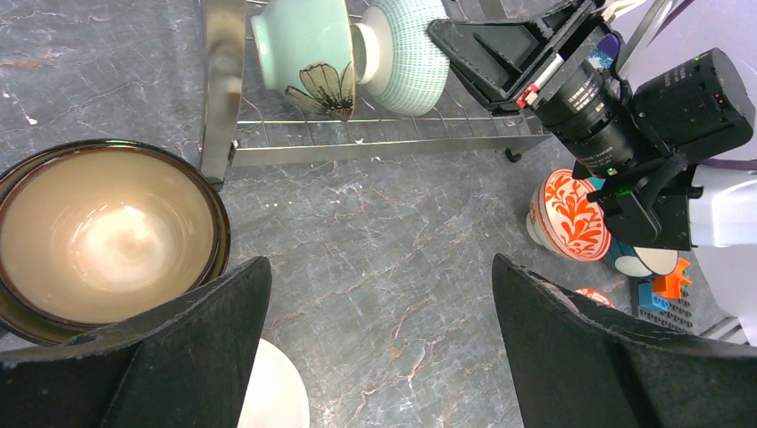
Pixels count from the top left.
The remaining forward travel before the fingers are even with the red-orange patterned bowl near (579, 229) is 9 inches.
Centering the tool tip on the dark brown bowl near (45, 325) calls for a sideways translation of 7 inches left.
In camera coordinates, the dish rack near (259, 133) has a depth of 14 inches.
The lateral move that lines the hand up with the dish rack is 4 inches left.
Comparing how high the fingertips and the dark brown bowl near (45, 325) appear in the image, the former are higher.
